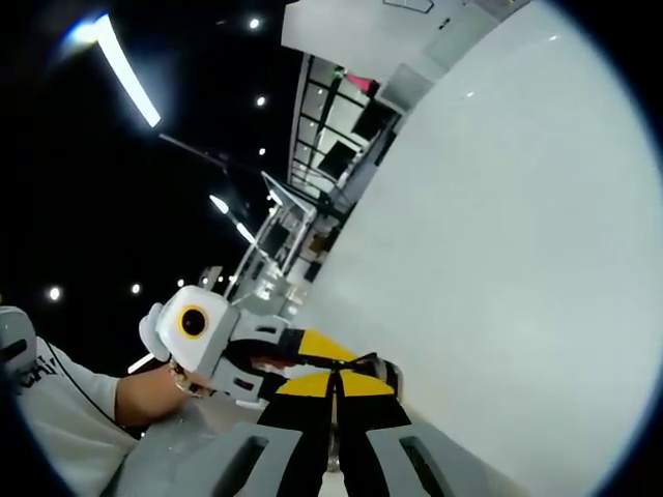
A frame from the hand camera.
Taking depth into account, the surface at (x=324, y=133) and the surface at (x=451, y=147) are 436.5 centimeters apart.
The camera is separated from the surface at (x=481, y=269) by 11.1 centimeters.
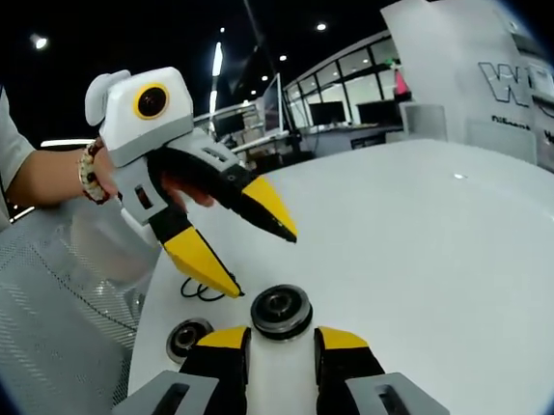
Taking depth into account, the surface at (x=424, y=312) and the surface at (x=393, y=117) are 327.3 centimeters apart.
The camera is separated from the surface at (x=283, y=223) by 12.6 centimeters.
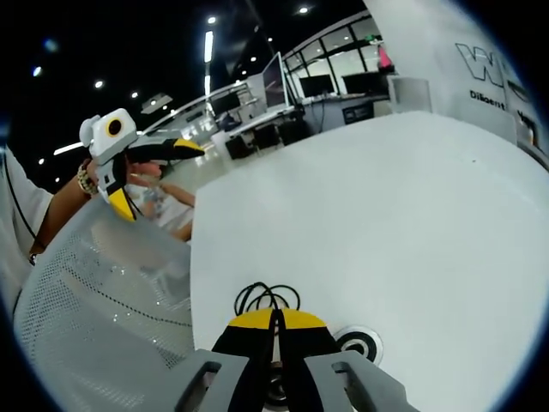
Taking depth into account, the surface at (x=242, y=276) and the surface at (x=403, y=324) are 17.4 centimeters apart.
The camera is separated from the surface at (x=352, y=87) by 245.3 centimeters.
